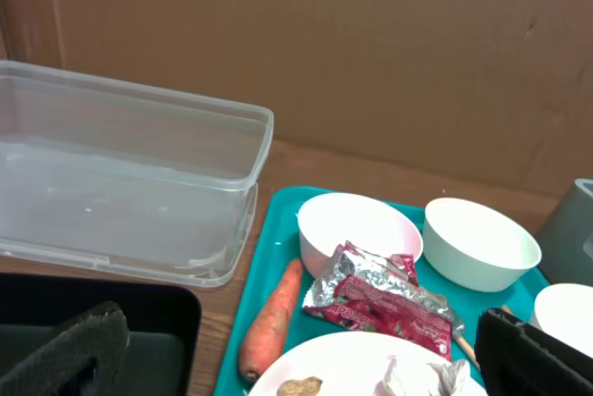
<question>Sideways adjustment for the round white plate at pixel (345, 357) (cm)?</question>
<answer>Right by 3.1 centimetres.</answer>
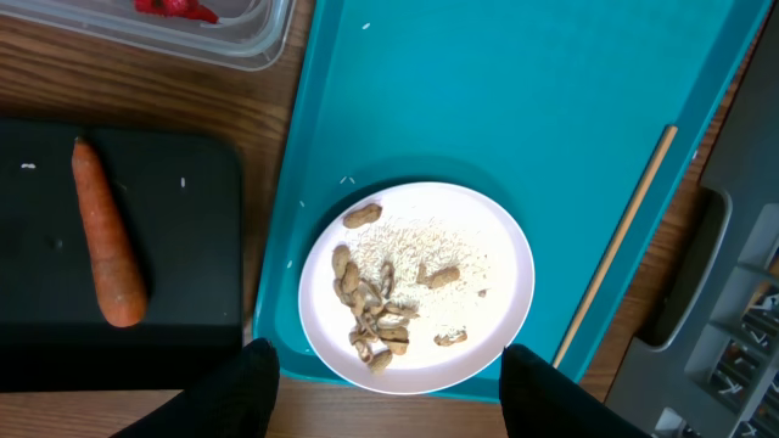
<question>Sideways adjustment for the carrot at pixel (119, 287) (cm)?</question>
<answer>Left by 18.2 centimetres.</answer>
